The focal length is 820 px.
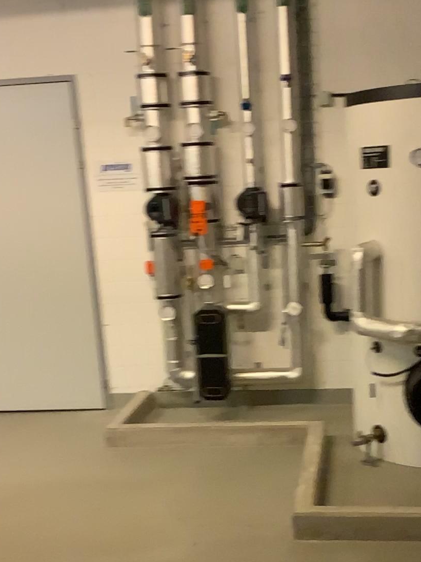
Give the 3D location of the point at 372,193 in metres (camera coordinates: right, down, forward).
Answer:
(0.83, -0.45, 4.19)

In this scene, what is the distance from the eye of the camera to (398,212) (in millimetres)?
4162

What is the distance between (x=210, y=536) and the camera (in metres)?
3.65

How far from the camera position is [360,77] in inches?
161

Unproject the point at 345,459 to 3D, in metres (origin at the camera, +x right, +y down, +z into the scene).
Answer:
(0.73, 0.96, 4.36)

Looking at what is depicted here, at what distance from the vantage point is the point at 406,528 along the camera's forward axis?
3439mm

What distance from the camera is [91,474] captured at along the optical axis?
14.8 ft

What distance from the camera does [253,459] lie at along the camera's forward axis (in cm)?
460

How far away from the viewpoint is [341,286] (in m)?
4.36

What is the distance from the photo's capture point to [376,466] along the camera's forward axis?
425 centimetres

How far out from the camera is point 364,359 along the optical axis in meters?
4.46

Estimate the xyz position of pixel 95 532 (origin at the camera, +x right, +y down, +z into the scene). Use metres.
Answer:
(-0.54, 1.17, 3.78)
